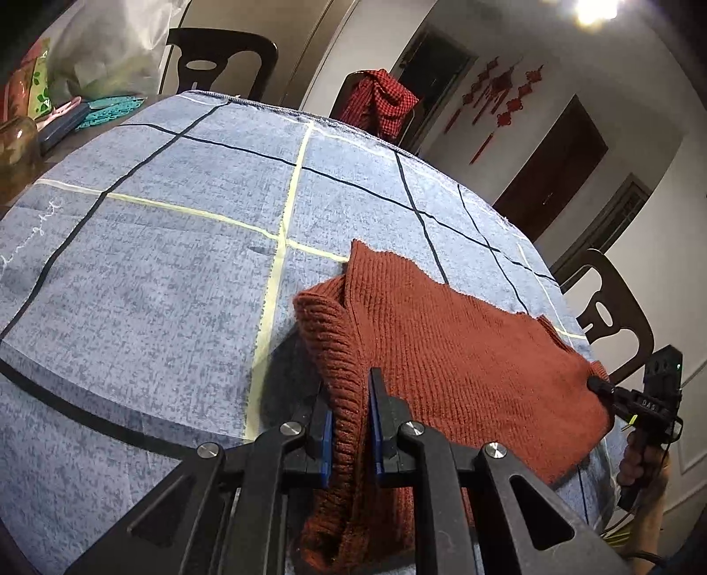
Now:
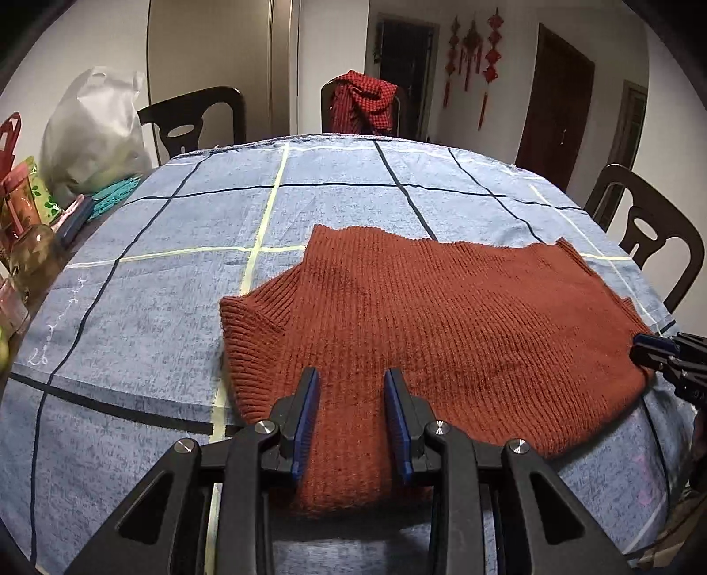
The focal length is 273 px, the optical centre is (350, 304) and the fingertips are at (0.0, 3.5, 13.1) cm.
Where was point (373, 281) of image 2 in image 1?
[411, 321]
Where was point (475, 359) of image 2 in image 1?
[489, 416]
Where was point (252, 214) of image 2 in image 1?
[273, 191]
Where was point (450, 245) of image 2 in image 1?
[464, 297]
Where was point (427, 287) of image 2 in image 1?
[450, 339]
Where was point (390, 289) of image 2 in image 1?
[423, 334]
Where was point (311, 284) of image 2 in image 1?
[359, 307]
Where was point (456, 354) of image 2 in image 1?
[477, 410]
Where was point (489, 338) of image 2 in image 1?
[496, 399]
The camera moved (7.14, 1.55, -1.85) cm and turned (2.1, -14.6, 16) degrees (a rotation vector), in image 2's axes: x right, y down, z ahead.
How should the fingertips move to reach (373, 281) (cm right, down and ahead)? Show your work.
In image 1: (411, 321)
Lens distortion: small
Corrected for the turn = (411, 321) rotated by (-2.1, 14.6, -16) degrees = (494, 304)
Disparity in x = 494 - 373 = 121 px
Pixels from centre = 494 - 350 = 144 px
Depth = (focal length * move right - pixels from centre * move ahead) / disparity = (273 * 7.14 - 144 * (-1.85)) / 121 = (1949.22 - (-266.4)) / 121 = 2215.62 / 121 = 18.3 cm
Right of the camera = (x - centre x) * depth / focal length = (373 - 350) * 18.3 / 273 = 1.5 cm
Down from the camera = (y - centre y) * depth / focal length = (281 - 304) * 18.3 / 273 = -1.5 cm
From the fingertips = (right, down, depth) - fingertips = (1.5, -1.5, 18.3) - (0.0, 3.5, 13.1) = (1.5, -5.0, 5.2) cm
If I closed now, would that point be between the fingertips? no
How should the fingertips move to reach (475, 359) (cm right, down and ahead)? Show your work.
In image 1: (489, 416)
Lens distortion: too large to triangulate
Estimated depth: about 13.6 cm
Right of the camera: about 6.9 cm
Down from the camera: about 3.0 cm
From the fingertips = (right, down, depth) - fingertips = (6.9, 3.0, 13.6) - (0.0, 3.5, 13.1) = (6.9, -0.5, 0.5) cm
If I closed now, would that point be between the fingertips? no
